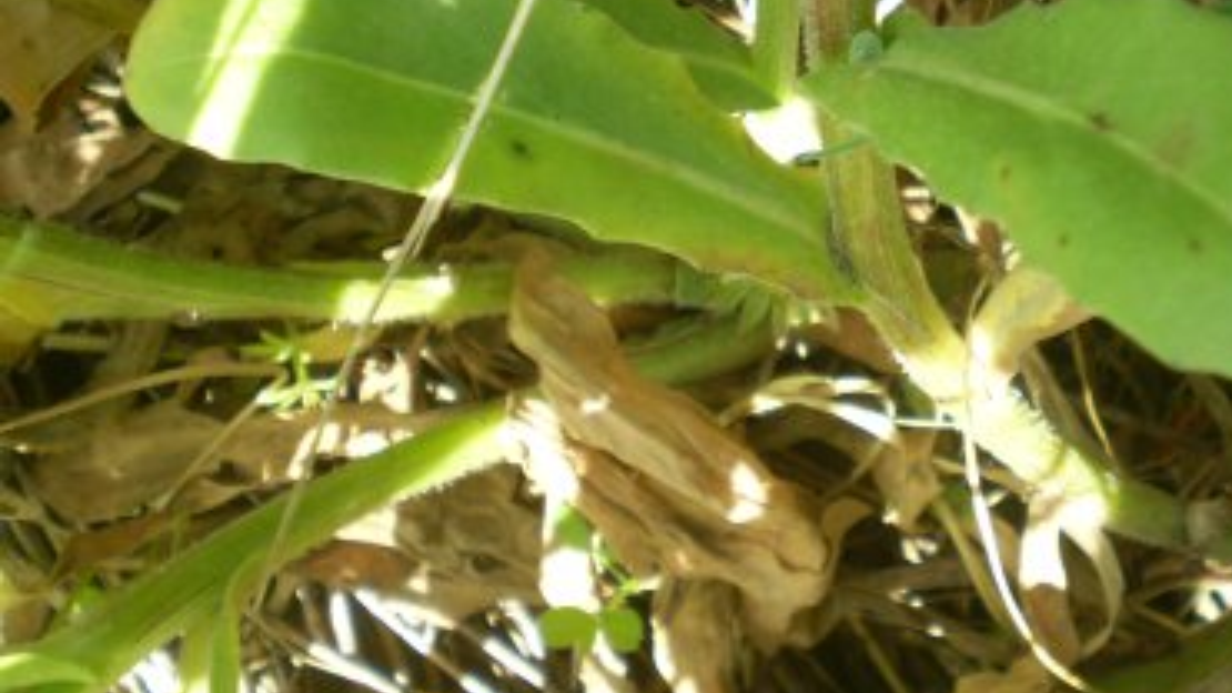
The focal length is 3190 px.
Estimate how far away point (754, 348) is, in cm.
45.3
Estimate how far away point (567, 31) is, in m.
0.38
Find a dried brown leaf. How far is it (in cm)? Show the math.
Position in the image: (664, 468)
Edge pixels: (514, 298), (807, 621)
Size in the image = sqrt((807 - 514)^2 + (621 - 298)^2) = 436 px
Real size ≈ 6.0 cm
Distance from the camera = focal length * real size / size in the image = 3190 * 6.0 / 436 = 43.9 cm
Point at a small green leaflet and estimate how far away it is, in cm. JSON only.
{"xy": [1180, 188], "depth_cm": 30.9}
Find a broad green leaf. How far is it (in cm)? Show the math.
Position in the image: (414, 84)
Edge pixels: (154, 4), (820, 211)
Size in the image = sqrt((820 - 154)^2 + (211 - 4)^2) = 697 px
Real size ≈ 8.2 cm
Distance from the camera = focal length * real size / size in the image = 3190 * 8.2 / 697 = 37.5 cm
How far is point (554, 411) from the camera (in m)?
0.44
